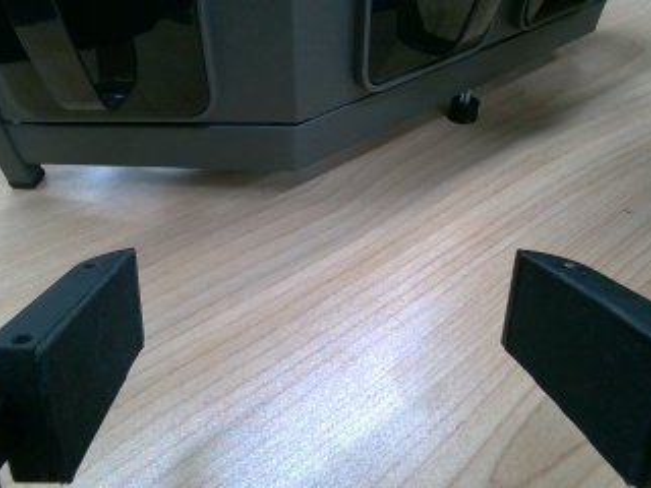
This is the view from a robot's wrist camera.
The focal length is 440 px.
how much further back is the surface at (x=479, y=188) compared to the surface at (x=25, y=261)
4 cm.

Is the distance from the camera to the surface at (x=255, y=405) smaller than the distance from the camera to the surface at (x=277, y=137)?
Options: No | Yes
Yes

From where the camera stands, is the surface at (x=241, y=291) or the surface at (x=127, y=312) closer?
Options: the surface at (x=241, y=291) | the surface at (x=127, y=312)
the surface at (x=127, y=312)

Depth of the surface at (x=361, y=167) from the viewer?
Options: 20 cm | 10 cm | 41 cm
20 cm

